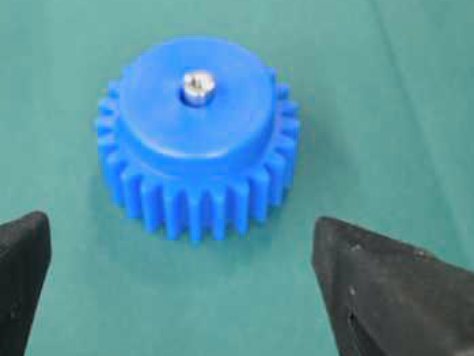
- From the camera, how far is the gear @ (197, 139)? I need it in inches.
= 12.5
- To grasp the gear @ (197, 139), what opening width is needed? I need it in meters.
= 0.077
